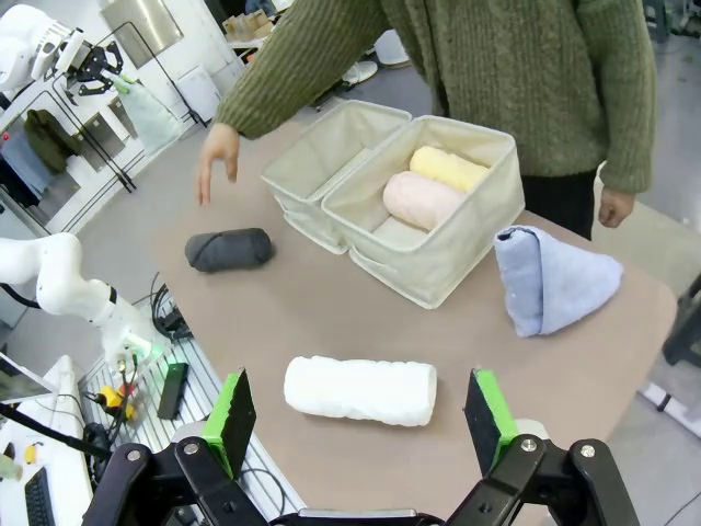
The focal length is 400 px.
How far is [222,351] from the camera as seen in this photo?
2.377 ft

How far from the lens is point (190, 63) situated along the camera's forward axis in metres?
3.70

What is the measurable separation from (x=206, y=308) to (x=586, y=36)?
33.80 inches

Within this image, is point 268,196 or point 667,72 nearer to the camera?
point 268,196

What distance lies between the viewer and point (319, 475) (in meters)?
0.52

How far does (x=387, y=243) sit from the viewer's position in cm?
53.4

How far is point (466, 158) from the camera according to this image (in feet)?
2.27

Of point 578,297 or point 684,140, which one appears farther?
point 684,140

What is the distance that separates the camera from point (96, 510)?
0.07 metres

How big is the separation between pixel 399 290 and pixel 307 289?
0.18 metres

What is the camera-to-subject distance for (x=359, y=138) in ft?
2.98

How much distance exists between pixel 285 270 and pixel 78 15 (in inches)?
163.88

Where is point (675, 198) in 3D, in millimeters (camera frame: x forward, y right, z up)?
(1443, 1573, 357)

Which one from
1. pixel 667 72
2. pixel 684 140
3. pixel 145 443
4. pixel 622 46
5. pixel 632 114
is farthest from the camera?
pixel 667 72

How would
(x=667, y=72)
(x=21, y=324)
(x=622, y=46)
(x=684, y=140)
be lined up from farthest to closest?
(x=21, y=324) > (x=667, y=72) > (x=684, y=140) > (x=622, y=46)

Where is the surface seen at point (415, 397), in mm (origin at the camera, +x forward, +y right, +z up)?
(459, 78, -150)

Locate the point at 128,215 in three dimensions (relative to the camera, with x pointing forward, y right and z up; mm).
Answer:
(3308, -2091, 537)

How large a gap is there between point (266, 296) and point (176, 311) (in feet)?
1.36

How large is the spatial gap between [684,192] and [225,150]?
6.673 ft

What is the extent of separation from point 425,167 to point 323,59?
0.27 m

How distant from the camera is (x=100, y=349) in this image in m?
2.28

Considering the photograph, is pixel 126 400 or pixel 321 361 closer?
pixel 321 361

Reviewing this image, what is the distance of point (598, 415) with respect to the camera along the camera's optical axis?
0.42m
